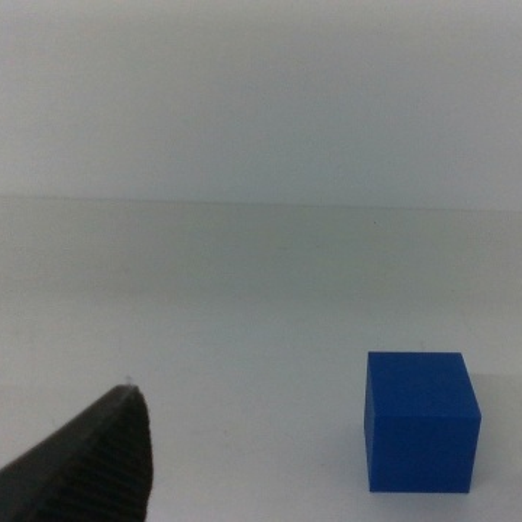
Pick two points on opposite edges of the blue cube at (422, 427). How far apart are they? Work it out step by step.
Physical size ≈ 6.8 cm
Edge pixels: (422, 353), (422, 492)
Apparent size = 492 − 353 = 139 px
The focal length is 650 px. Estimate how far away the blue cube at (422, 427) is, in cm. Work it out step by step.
Depth = focal length × physical size ÷ apparent size = 650 × 6.8 ÷ 139 = 31.8 cm
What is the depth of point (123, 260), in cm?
54.4
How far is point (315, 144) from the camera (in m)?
0.616
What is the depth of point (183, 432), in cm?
36.4
